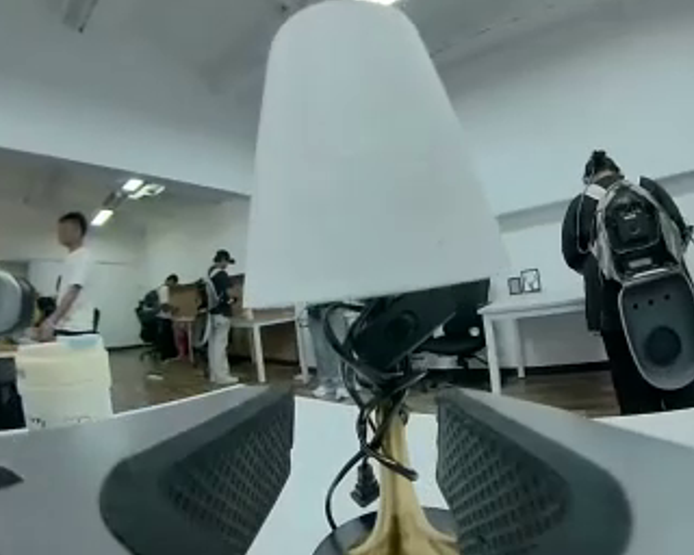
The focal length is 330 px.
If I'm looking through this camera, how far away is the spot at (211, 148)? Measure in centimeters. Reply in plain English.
The estimated depth of the spot at (211, 148) from the camera is 300.0 cm.
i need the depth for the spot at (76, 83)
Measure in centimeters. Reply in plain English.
In camera coordinates, the spot at (76, 83) has a depth of 196.1 cm.
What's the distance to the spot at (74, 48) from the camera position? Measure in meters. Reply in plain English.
The camera is separated from the spot at (74, 48) by 1.889 m.
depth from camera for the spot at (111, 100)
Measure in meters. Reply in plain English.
Looking through the camera, the spot at (111, 100) is about 2.214 m away.
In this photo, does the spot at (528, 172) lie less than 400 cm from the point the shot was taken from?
Yes.
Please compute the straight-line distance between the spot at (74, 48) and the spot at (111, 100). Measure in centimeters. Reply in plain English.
The actual distance between the spot at (74, 48) and the spot at (111, 100) is close to 58.7 cm.
